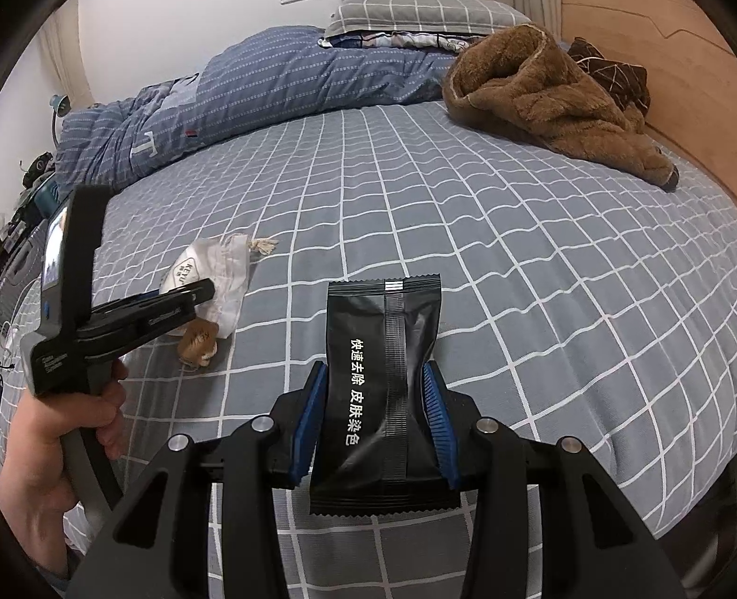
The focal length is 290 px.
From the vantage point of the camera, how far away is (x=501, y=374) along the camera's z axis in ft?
0.528

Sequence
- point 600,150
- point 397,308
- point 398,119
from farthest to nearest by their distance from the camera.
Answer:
point 398,119, point 600,150, point 397,308

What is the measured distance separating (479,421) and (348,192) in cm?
30.3

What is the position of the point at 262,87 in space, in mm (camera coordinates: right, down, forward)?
(-281, -549, 567)

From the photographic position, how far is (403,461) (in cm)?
9.2

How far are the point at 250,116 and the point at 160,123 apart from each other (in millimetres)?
308

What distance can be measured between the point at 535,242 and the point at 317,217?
0.220m

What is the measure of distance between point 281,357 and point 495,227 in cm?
21.5

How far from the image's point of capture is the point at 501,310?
0.626 ft

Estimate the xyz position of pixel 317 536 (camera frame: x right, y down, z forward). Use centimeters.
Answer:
(-2.9, 12.7, 11.5)

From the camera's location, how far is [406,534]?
113 millimetres

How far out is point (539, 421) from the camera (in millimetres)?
135

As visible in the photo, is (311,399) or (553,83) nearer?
(311,399)

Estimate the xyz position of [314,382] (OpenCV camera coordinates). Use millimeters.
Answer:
(-20, 31, 103)

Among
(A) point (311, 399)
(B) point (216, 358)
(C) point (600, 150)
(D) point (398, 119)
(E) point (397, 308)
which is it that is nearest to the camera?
(A) point (311, 399)

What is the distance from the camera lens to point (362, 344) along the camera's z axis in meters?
0.132

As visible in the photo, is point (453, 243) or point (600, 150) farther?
point (600, 150)

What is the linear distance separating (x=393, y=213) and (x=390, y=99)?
1.816 feet

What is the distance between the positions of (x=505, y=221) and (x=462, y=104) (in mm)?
319

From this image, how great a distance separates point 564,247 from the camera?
0.212m

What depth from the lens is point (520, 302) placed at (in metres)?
0.191

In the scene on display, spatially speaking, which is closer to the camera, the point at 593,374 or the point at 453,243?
the point at 593,374

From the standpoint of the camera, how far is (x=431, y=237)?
25.1 centimetres
